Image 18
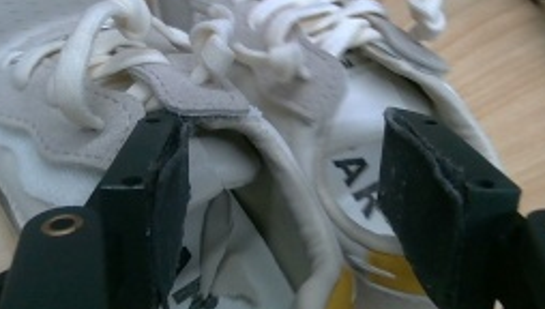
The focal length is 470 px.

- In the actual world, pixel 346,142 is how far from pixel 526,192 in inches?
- 4.4 in.
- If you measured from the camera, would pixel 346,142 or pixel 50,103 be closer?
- Pixel 50,103.
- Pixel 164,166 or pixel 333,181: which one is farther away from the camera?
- Pixel 333,181.
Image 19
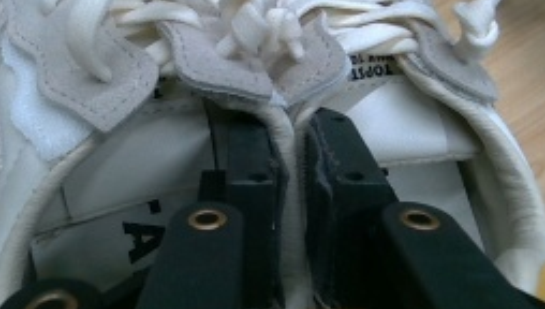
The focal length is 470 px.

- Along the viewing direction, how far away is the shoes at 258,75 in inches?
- 3.8 in.
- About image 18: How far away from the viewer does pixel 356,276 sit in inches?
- 4.4 in.
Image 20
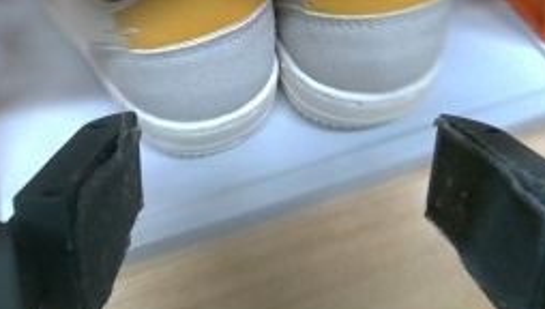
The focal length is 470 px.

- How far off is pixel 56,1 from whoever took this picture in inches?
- 5.9 in.
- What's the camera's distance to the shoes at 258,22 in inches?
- 5.3 in.
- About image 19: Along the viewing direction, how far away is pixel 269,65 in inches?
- 4.1 in.
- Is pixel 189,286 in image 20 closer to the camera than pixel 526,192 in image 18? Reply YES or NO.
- YES.
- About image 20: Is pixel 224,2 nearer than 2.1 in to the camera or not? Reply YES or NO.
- NO.
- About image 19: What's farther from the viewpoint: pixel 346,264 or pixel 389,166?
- Pixel 389,166.
